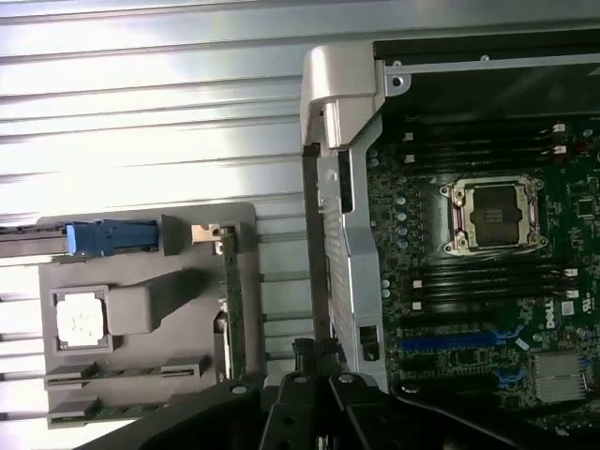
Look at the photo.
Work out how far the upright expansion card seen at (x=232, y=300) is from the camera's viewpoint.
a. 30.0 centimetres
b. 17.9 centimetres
a.

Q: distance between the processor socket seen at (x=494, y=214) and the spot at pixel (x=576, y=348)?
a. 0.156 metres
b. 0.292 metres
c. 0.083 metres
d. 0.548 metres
a.

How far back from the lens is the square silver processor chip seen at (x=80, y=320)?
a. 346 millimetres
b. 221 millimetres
a.

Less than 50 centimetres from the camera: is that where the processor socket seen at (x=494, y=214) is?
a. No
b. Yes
b.

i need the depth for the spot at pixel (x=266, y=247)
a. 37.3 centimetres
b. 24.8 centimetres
a.

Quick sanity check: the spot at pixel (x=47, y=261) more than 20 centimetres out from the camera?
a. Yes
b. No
a.

